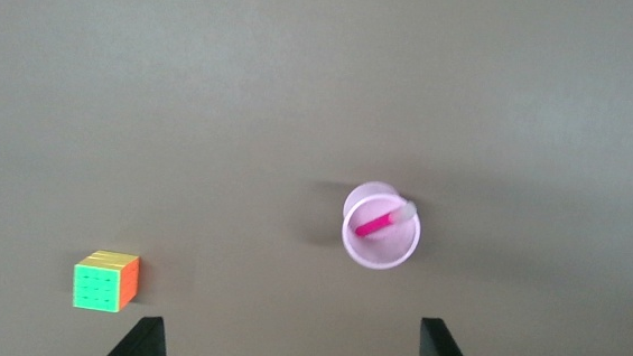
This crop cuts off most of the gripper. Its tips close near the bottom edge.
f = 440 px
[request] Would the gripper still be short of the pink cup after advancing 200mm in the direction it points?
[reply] yes
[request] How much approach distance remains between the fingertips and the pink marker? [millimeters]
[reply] 335mm
